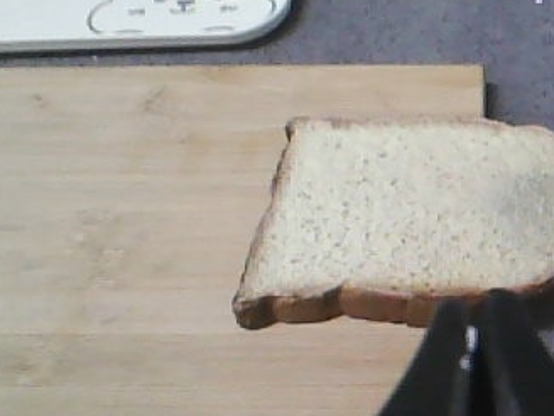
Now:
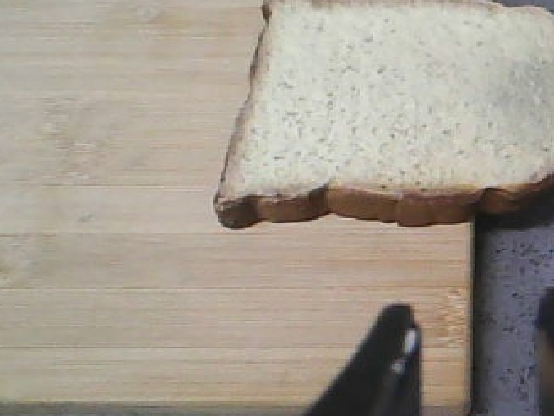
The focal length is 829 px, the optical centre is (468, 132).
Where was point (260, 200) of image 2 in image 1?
[277, 300]
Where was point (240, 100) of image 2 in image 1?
[262, 210]
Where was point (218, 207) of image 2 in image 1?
[237, 307]
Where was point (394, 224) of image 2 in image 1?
[403, 324]
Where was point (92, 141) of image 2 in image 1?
[120, 248]
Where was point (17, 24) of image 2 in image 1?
[58, 144]
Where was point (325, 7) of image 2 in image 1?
[343, 127]
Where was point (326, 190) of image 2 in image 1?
[340, 291]
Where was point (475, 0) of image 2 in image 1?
[481, 121]
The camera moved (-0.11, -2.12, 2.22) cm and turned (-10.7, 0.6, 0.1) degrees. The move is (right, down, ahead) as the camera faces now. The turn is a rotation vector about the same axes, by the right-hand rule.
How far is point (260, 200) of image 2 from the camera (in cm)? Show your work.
In image 1: (277, 300)
Lens distortion: small
Corrected for the turn = (277, 300) rotated by (10.7, -0.6, -0.1) degrees = (272, 143)
Disparity in y = 143 - 200 = -57 px
Pixels from centre = 143 - 132 = 11 px
Depth = (focal length * move down - pixels from centre * move ahead) / disparity = (829 * (-2.12) - 11 * 2.22) / (-57) = (-1757.48 - 24.42) / (-57) = -1781.9 / (-57) = 31.3 cm
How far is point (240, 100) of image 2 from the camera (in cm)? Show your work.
In image 1: (262, 210)
Lens distortion: small
Corrected for the turn = (262, 210) rotated by (10.7, -0.6, -0.1) degrees = (253, 55)
Disparity in y = 55 - 100 = -45 px
Pixels from centre = 55 - 132 = -77 px
Depth = (focal length * move down - pixels from centre * move ahead) / disparity = (829 * (-2.12) - (-77) * 2.22) / (-45) = (-1757.48 - (-170.94)) / (-45) = -1586.54 / (-45) = 35.3 cm
